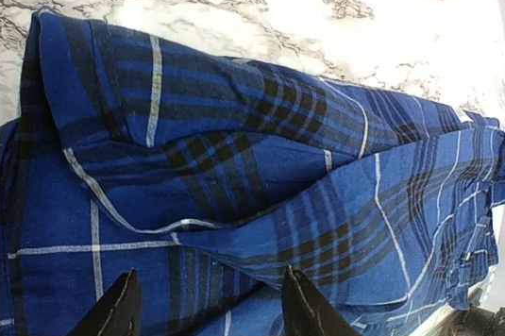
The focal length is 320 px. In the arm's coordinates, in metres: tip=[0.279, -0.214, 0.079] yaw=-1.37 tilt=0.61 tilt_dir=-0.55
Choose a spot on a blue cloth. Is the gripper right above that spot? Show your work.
Blue cloth: at (158, 158)
Going straight down, the gripper lands at: (160, 235)
Offset right in the picture ≈ -0.005 m
Offset up in the picture ≈ 0.039 m
Picture right, in the arm's axes = (cos(yaw), sin(yaw)) = (cos(-1.37), sin(-1.37)) = (0.199, -0.980)
Picture up, in the arm's axes = (-sin(yaw), cos(yaw)) = (0.980, 0.199)
Move = offset right × picture right + offset up × picture up = -0.005 × (0.199, -0.980) + 0.039 × (0.980, 0.199) = (0.037, 0.013) m
Goal = tip + move = (0.279, -0.214) + (0.037, 0.013) = (0.316, -0.201) m
Length of the move = √(0.037² + 0.013²) = 0.039 m
Lined up (within 0.02 m)? 0.039 ≥ 0.02, so no
